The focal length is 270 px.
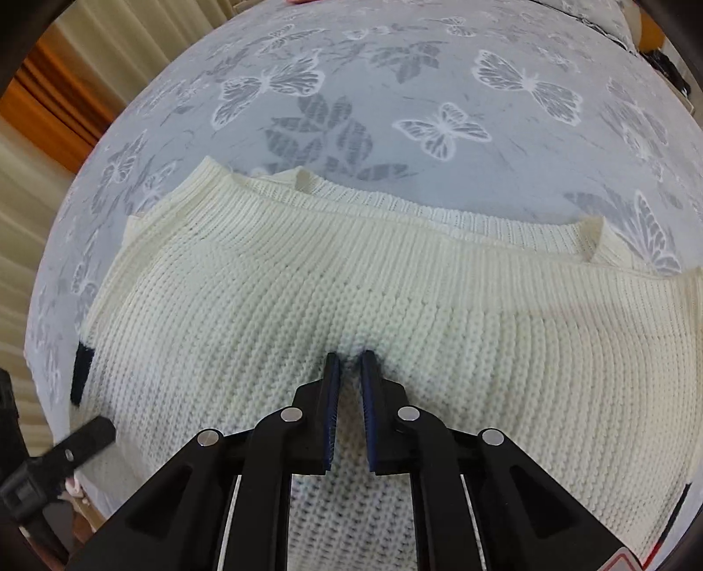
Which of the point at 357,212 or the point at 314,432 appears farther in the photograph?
the point at 357,212

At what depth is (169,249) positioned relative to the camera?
0.471ft

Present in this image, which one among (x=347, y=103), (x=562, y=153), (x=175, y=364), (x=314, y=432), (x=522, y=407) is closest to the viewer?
(x=314, y=432)

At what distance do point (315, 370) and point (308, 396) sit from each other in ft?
0.082

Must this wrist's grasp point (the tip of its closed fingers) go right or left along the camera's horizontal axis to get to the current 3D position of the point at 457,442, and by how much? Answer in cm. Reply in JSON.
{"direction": "right", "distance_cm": 3.0}

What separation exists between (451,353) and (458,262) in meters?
0.045

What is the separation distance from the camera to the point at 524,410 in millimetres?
93

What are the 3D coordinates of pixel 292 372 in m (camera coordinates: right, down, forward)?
(-0.026, 0.033, 0.113)

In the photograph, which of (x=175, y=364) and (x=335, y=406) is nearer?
(x=335, y=406)

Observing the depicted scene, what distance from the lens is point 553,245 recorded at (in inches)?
4.77

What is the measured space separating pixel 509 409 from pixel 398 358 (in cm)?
5.5

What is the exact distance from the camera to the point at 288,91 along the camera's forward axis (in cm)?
21.2

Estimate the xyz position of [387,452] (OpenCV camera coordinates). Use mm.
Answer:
(9, 42, 65)

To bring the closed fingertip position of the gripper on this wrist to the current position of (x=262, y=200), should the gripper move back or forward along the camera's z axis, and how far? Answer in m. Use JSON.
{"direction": "forward", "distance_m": 0.023}

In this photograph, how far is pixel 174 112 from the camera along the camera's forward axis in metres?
0.261

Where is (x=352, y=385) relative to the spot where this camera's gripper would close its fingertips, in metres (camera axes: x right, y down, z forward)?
(-0.001, 0.001, -0.020)

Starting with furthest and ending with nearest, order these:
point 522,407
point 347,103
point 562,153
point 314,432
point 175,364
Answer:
1. point 347,103
2. point 562,153
3. point 175,364
4. point 522,407
5. point 314,432

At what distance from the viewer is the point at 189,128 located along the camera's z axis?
0.230m

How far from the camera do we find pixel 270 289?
0.128 m

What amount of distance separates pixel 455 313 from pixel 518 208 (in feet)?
0.280

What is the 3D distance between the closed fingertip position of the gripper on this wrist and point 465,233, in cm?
9.0

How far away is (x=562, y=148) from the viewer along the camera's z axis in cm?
14.5

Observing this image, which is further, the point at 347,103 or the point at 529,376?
the point at 347,103

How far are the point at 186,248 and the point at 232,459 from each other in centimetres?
13.0

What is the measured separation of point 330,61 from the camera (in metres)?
0.222

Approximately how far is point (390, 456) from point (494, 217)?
13.3 centimetres

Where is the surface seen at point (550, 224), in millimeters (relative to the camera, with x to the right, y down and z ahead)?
(121, -43, 131)
